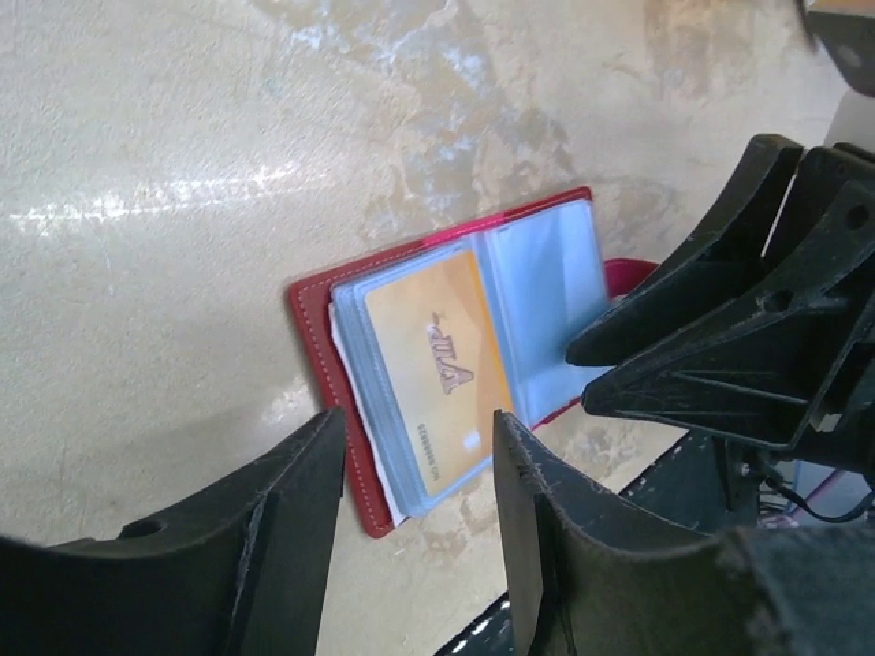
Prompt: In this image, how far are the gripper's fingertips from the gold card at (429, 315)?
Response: Roughly 6.2 centimeters

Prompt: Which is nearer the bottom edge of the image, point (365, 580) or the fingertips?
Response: Point (365, 580)

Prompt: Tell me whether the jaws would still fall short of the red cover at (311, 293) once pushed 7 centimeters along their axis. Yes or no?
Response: No

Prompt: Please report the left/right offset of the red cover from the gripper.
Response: Left by 3.7 centimeters

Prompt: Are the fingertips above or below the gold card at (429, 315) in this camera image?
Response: Below

